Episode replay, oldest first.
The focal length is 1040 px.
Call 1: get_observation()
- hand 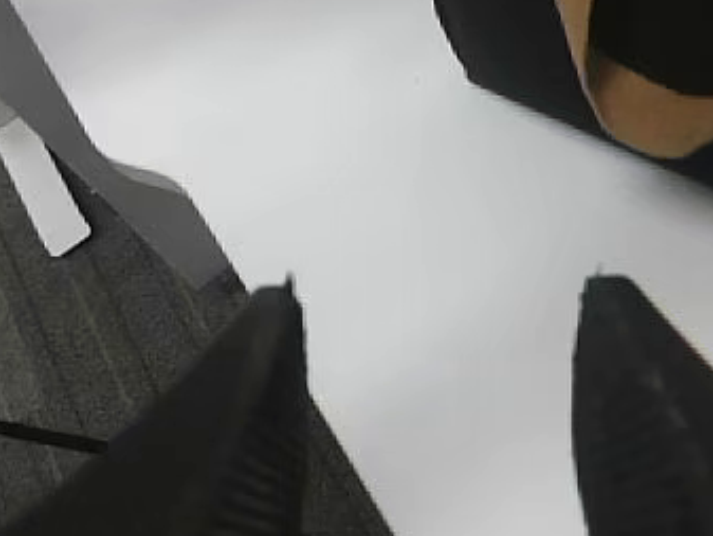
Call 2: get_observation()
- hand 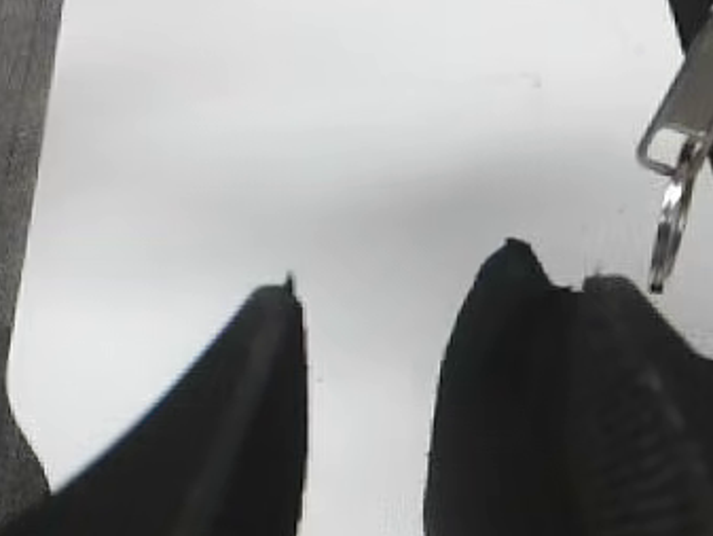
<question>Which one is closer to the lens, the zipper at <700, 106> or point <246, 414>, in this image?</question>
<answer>point <246, 414></answer>
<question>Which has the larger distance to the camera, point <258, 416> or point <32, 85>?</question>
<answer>point <32, 85></answer>
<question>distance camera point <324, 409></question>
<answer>36.4 cm</answer>
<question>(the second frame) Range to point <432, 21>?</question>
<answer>44.4 cm</answer>
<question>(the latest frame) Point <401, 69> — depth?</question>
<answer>43.4 cm</answer>
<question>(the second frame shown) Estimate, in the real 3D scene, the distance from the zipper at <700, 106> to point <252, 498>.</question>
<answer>8.3 cm</answer>
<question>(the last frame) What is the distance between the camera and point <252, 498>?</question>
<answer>9.6 cm</answer>
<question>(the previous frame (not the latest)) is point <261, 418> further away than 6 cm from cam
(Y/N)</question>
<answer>Y</answer>
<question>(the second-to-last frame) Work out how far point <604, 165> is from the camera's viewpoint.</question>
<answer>39.8 cm</answer>
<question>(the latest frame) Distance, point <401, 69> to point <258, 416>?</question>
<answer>35.3 cm</answer>
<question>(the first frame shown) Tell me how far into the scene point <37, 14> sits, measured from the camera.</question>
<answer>57.6 cm</answer>
